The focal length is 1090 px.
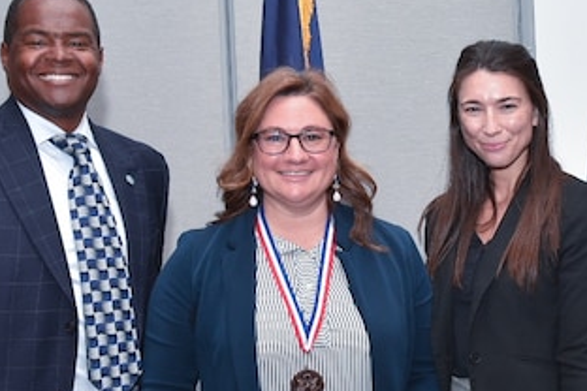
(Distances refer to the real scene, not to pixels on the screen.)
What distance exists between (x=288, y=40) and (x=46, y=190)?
1.40m

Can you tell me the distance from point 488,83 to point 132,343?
0.87 m

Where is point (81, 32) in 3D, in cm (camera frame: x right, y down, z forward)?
(-43, -33, 226)

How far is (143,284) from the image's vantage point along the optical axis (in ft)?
7.45

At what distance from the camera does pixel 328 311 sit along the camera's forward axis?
199 centimetres

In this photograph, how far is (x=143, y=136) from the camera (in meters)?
3.73

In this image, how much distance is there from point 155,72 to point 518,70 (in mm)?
1833

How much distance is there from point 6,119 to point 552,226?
1107mm

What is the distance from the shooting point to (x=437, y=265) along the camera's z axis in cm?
222

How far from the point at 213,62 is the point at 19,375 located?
1.83m

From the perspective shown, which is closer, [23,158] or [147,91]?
[23,158]

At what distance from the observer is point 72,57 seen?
2.24 meters

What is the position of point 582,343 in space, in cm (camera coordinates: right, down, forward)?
(55, 28, 205)

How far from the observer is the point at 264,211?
210cm

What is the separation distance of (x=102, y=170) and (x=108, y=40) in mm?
1501

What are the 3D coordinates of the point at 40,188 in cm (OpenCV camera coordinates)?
(-50, -1, 217)

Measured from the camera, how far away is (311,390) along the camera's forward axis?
1.95 m

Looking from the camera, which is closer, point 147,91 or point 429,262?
point 429,262

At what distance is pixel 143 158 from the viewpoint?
2.41 metres

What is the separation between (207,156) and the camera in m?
3.74
